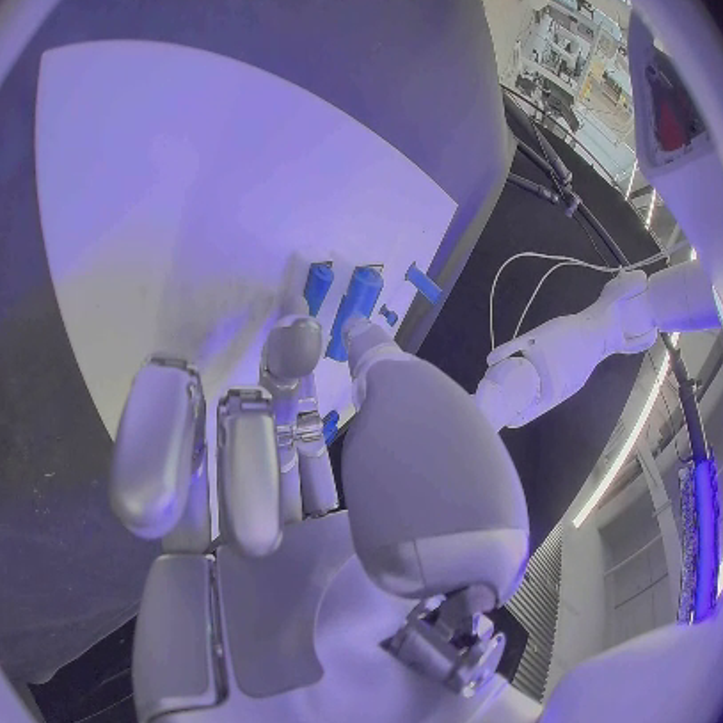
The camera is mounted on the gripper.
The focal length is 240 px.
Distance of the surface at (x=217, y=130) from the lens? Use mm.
59 mm
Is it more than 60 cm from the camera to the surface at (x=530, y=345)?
No
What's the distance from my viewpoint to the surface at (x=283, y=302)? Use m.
0.135 m
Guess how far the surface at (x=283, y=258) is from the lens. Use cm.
11.8 cm
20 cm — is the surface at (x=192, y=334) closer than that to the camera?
Yes
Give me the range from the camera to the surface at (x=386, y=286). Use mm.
245 mm
